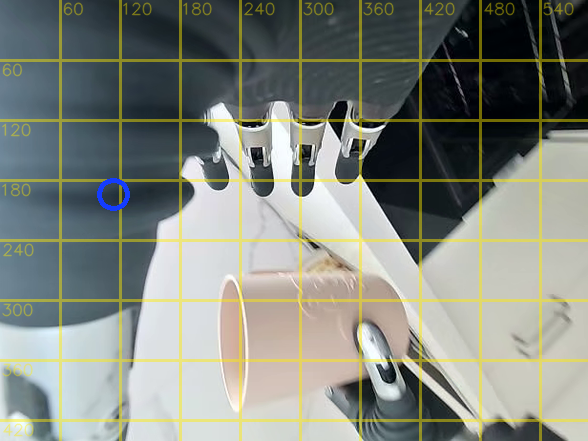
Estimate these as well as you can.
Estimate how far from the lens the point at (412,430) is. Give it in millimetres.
213
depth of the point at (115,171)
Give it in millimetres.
48
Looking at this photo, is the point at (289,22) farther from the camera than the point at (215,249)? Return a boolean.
False
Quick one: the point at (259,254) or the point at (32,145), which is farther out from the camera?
point at (259,254)
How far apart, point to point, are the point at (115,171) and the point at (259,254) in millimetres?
911
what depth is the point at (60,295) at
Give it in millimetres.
50
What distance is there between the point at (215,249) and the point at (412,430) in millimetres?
751
